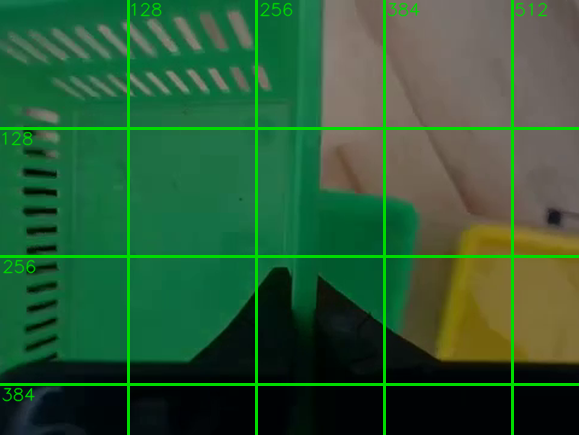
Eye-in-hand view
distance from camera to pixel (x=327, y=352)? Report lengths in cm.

7.0 centimetres

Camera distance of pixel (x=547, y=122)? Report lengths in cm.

34.4 centimetres

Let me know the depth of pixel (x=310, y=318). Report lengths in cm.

8.2 centimetres

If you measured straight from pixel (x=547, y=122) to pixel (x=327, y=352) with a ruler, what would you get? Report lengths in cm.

36.0 centimetres

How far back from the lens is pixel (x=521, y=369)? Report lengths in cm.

3.8 centimetres

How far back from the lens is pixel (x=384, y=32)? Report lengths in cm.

36.4 centimetres

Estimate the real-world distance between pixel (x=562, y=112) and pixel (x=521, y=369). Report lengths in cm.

38.0 centimetres

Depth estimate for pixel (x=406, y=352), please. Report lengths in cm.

6.4 centimetres

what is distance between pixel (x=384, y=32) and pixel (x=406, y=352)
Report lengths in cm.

36.2 centimetres

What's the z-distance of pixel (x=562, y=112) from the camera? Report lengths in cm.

34.1 centimetres

